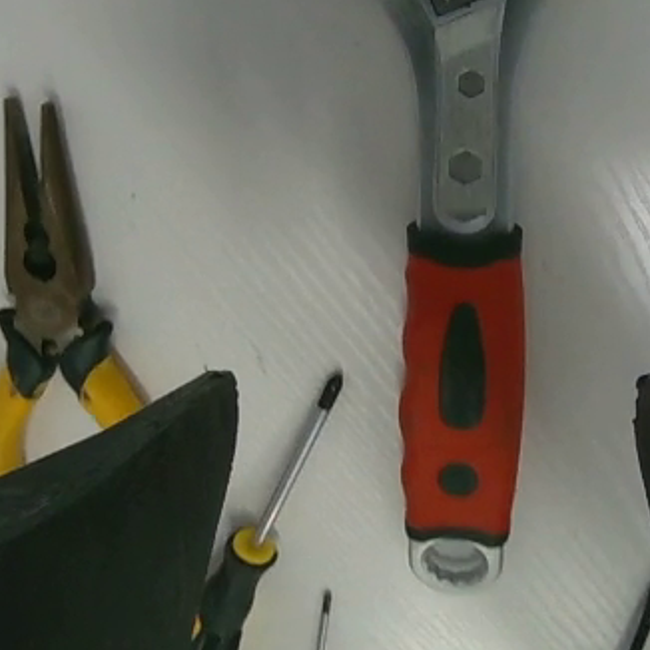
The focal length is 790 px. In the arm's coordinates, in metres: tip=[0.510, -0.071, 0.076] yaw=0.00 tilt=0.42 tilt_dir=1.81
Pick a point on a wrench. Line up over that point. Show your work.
Wrench: pixel (463, 347)
Where the gripper would land: (446, 268)
Error right in the picture ≈ 0.005 m
Error up in the picture ≈ -0.022 m
Picture right, in the arm's axes = (cos(yaw), sin(yaw)) = (cos(0.00), sin(0.00)) = (1.000, 0.000)
Picture up, in the arm's axes = (-sin(yaw), cos(yaw)) = (0.000, 1.000)
Move = error right × picture right + error up × picture up = 0.005 × (1.000, 0.000) + (-0.022) × (0.000, 1.000) = (0.005, -0.022) m
New position = tip + move = (0.510, -0.071) + (0.005, -0.022) = (0.515, -0.093) m
Length of the move = √(0.005² + (-0.022)²) = 0.023 m
Lined up before moving (within 0.02 m)? 0.023 ≥ 0.02, so no
